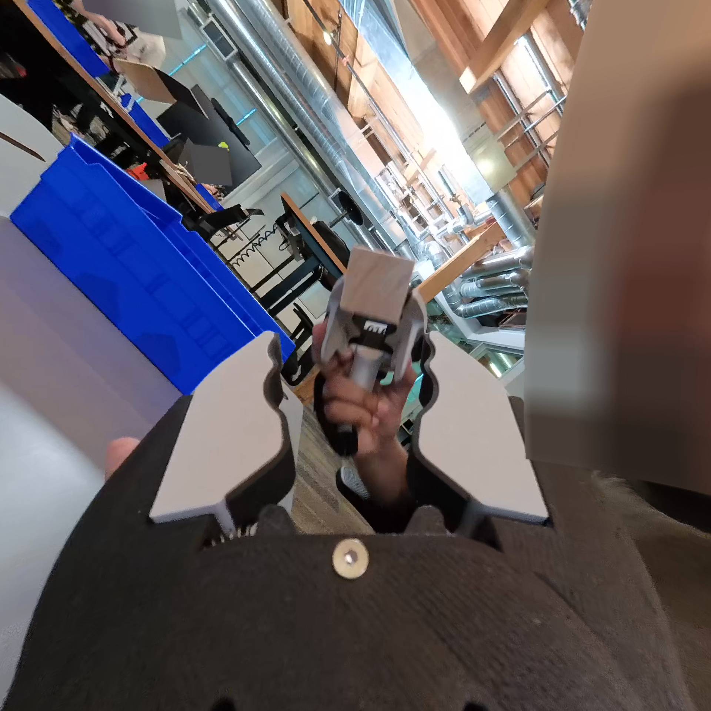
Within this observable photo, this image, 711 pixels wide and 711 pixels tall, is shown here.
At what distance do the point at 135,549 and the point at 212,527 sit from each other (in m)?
0.013

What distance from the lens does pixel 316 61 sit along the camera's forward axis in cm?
480.7

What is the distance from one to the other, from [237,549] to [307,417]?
11.613 ft

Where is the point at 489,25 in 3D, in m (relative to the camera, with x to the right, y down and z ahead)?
(1.092, -2.692, 2.433)

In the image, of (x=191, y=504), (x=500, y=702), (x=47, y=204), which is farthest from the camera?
(x=47, y=204)

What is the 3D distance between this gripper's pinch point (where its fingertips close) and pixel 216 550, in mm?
105

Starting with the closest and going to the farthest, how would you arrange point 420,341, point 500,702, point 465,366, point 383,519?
point 500,702 < point 465,366 < point 420,341 < point 383,519

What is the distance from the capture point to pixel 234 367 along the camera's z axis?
0.334 ft

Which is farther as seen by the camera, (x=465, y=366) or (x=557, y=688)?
(x=465, y=366)

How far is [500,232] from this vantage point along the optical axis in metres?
3.042

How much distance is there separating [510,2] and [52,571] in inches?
122.98

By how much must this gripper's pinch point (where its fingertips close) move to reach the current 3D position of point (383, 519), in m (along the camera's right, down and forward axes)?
(0.038, 0.224, 0.246)

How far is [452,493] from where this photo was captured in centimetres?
6.5

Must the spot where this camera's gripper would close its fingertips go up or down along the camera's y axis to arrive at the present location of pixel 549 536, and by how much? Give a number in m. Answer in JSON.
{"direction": "down", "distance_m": 0.044}

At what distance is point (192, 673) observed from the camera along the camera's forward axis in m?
0.039

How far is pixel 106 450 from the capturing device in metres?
0.184

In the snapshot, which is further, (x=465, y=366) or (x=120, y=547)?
(x=465, y=366)

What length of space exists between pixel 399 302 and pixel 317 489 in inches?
93.04

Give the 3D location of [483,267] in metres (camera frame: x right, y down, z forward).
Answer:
(1.300, -0.900, 3.041)

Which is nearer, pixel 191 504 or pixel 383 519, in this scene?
pixel 191 504

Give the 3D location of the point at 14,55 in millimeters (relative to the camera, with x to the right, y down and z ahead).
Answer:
(-1897, -1666, 1658)

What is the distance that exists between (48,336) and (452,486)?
303 millimetres

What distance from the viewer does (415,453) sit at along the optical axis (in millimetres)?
72

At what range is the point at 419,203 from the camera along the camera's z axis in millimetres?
4448

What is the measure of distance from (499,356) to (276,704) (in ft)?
15.434

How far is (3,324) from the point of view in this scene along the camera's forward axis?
0.201 metres

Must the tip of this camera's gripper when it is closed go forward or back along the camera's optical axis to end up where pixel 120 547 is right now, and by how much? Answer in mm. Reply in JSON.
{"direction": "back", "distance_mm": 90}
